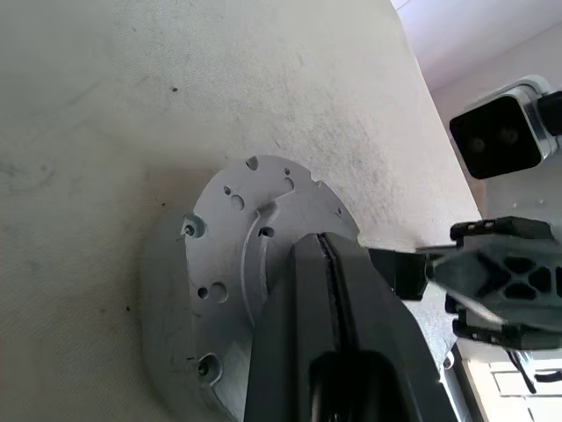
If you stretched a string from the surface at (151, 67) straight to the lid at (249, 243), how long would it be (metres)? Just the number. 0.087
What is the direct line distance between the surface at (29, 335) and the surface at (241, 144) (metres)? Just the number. 0.112
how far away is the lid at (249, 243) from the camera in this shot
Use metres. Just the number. 0.101
